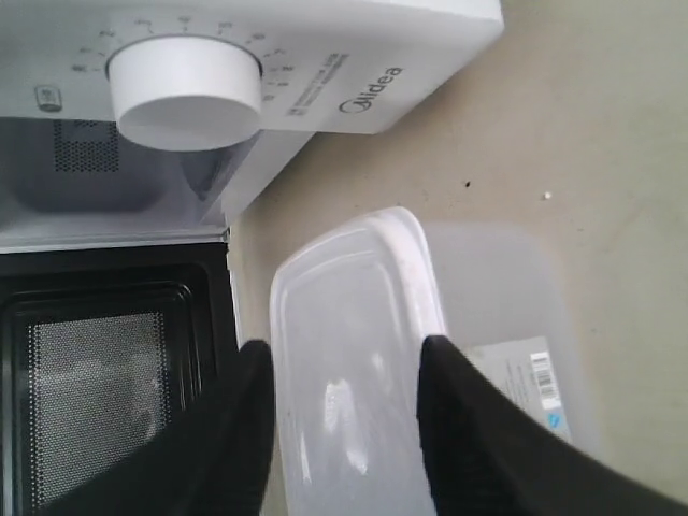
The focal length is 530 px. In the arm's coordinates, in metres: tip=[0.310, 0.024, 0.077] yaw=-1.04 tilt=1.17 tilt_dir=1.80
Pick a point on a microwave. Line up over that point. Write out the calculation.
Microwave: pixel (152, 115)
Where the gripper would land: (621, 338)
Gap right in the picture ~ -0.062 m
Gap up in the picture ~ 0.063 m
Picture right, in the arm's axes = (cos(yaw), sin(yaw)) = (cos(-1.04), sin(-1.04)) = (0.506, -0.862)
Picture up, in the arm's axes = (-sin(yaw), cos(yaw)) = (0.862, 0.506)
Move = gap right * picture right + gap up * picture up = -0.062 * (0.506, -0.862) + 0.063 * (0.862, 0.506) = (0.023, 0.085) m
New position = tip + move = (0.310, 0.024) + (0.023, 0.085) = (0.333, 0.109) m
Distance to move = sqrt(0.023**2 + 0.085**2) = 0.088 m
Lined up before moving (within 0.02 m)? 0.088 >= 0.02, so no
